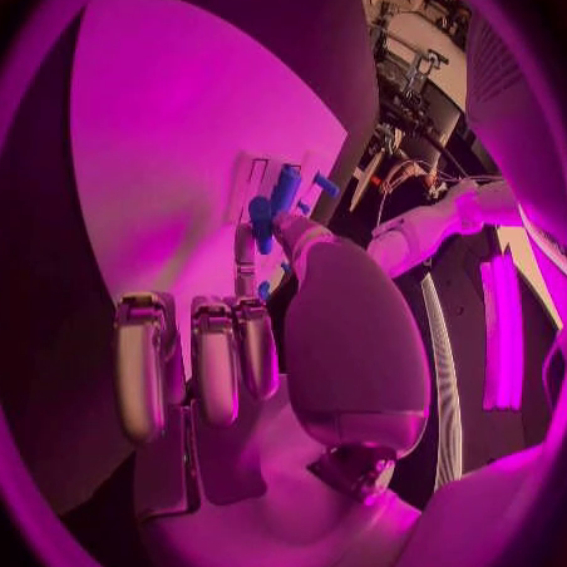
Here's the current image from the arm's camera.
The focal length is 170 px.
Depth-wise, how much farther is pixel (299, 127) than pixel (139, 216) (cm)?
Around 7.7 centimetres deeper.
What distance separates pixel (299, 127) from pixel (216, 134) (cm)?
Looks like 10.4 centimetres.
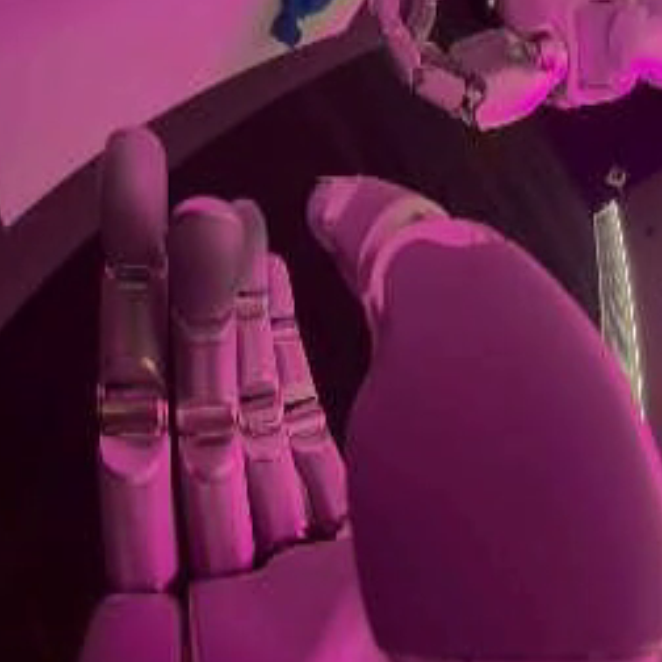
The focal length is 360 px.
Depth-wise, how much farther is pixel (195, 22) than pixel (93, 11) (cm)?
Around 6.5 centimetres deeper.
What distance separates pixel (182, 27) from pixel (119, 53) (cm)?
Looks like 4.4 centimetres.
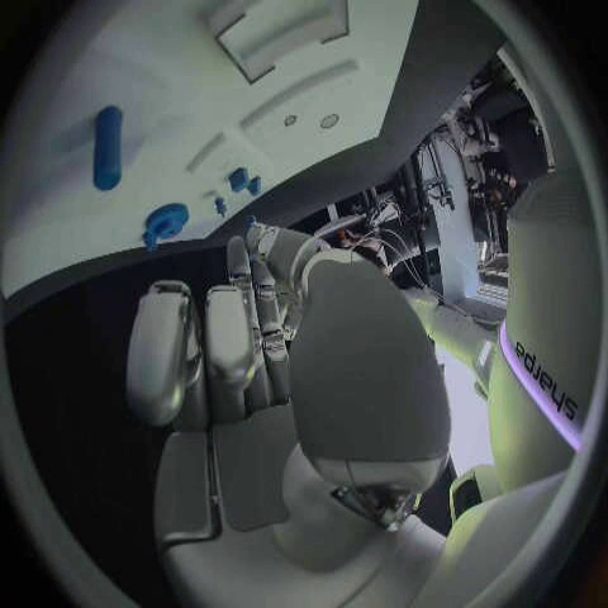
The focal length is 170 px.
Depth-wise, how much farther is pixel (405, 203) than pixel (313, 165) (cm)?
Around 24.4 centimetres deeper.
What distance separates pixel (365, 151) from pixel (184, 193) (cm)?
Looks like 30.4 centimetres.
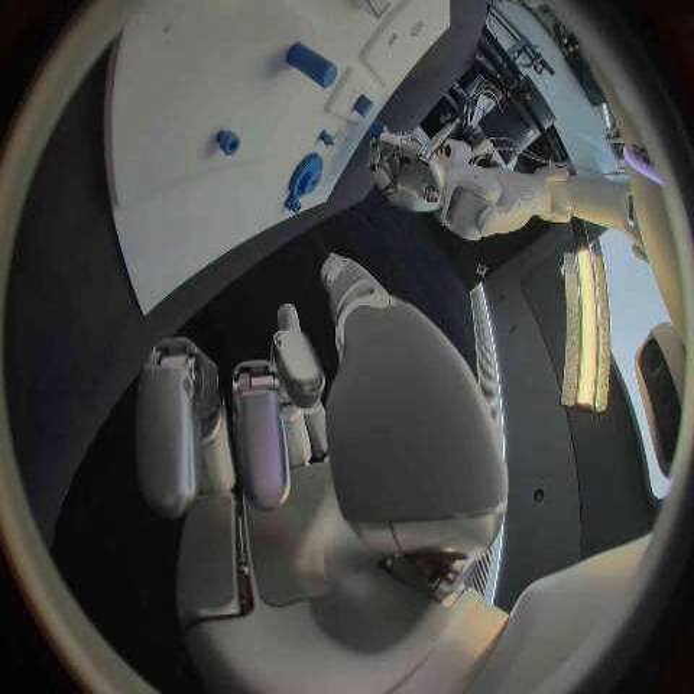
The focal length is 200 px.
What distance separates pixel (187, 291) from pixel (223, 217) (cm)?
Looks like 10.3 centimetres.
